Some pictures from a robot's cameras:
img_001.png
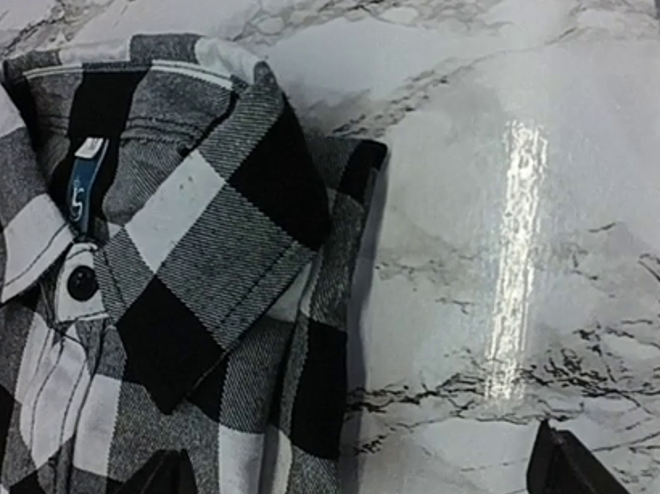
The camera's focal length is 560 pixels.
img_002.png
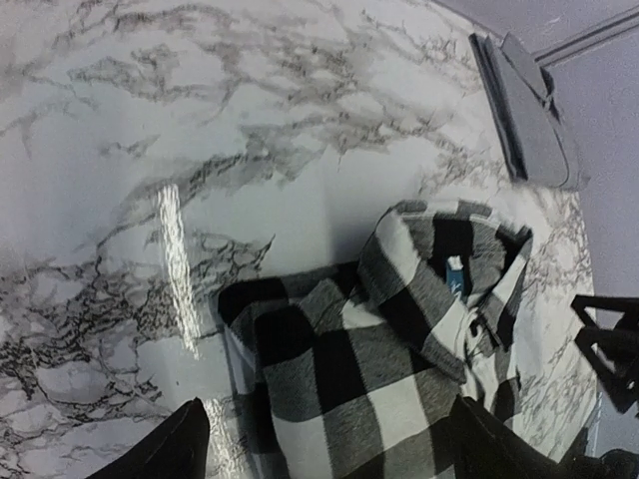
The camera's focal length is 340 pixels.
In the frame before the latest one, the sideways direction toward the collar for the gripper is left.
